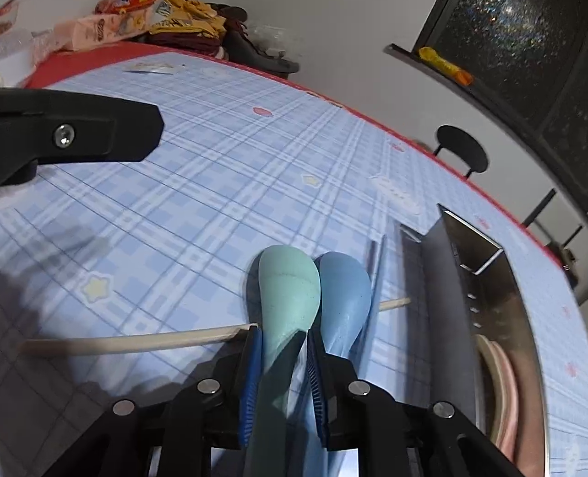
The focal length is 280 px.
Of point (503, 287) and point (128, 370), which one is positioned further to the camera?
point (503, 287)

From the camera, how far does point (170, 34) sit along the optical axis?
56.2 cm

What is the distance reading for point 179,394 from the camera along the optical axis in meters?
0.066

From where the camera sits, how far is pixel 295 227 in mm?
196

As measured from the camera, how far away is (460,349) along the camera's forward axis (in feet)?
0.425

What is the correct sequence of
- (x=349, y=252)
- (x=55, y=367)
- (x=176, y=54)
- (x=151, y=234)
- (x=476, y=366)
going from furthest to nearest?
1. (x=176, y=54)
2. (x=349, y=252)
3. (x=151, y=234)
4. (x=476, y=366)
5. (x=55, y=367)

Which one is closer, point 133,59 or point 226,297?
point 226,297

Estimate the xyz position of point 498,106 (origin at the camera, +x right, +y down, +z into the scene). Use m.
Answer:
(0.964, -0.646, 0.959)

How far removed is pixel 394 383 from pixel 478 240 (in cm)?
17.0

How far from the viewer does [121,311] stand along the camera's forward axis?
4.42 inches

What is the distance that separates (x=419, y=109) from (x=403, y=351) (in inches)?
46.62

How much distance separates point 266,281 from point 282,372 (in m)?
0.048

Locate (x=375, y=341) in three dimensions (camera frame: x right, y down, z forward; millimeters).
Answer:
(48, 59, 152)

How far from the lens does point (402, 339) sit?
0.159 meters

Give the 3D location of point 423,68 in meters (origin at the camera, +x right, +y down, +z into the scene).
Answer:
(0.539, -0.714, 0.926)

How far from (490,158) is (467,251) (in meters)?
1.156

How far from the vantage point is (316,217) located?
0.212 meters

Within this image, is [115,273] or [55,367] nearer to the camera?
[55,367]

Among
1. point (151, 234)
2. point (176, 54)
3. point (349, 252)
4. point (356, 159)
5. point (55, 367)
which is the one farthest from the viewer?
point (176, 54)

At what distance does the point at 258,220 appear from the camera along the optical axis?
188 millimetres

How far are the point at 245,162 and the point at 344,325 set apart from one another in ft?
0.529

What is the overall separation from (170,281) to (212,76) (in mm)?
390

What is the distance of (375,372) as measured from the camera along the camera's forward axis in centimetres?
13.7
